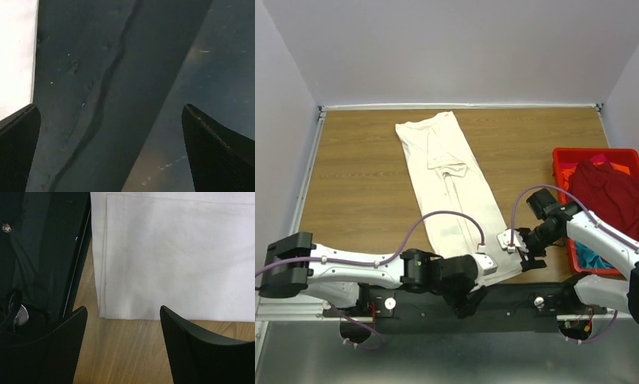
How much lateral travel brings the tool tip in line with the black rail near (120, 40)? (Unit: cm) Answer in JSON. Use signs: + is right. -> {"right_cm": 0.5}
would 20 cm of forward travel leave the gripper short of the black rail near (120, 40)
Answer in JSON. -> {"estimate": false}
